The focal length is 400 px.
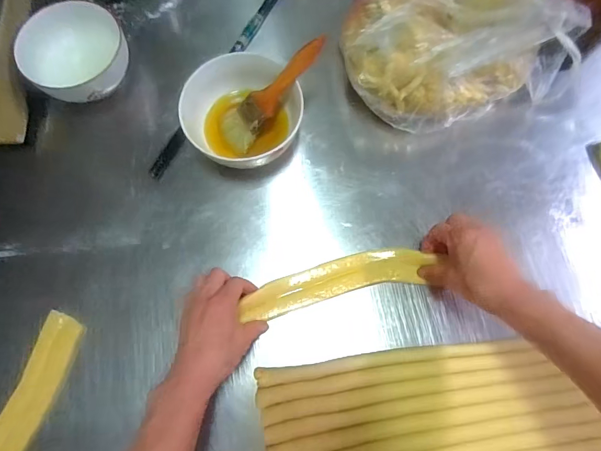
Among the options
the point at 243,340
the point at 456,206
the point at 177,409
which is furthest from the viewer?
the point at 456,206

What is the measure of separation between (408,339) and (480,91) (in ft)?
1.08

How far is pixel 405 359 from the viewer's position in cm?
47.1

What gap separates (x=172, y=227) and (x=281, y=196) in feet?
0.48

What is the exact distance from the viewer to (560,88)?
1.770 feet

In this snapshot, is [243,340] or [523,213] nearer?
[243,340]

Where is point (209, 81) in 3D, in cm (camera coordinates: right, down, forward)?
(-11.5, -18.1, 50.5)

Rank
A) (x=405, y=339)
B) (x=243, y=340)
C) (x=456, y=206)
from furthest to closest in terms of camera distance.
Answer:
1. (x=456, y=206)
2. (x=405, y=339)
3. (x=243, y=340)

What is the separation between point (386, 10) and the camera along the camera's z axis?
0.52 meters

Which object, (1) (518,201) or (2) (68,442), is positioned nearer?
(2) (68,442)

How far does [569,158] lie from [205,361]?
54.4 centimetres

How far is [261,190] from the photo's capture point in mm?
543

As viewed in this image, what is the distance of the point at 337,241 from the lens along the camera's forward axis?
525 mm

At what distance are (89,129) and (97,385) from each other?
1.228 feet

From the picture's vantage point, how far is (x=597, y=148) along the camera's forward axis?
0.54 metres

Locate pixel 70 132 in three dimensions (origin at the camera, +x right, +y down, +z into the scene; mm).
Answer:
(-348, -140, 605)

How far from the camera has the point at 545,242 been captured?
513 millimetres

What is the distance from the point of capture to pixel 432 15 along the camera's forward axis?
524 millimetres

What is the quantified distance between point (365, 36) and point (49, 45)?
43.5cm

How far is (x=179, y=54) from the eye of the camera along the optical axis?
0.64m

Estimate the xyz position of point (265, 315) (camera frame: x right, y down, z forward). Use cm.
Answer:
(-4.1, 10.8, 47.6)

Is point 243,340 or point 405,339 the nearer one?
point 243,340

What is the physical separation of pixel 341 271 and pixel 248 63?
29.7 cm
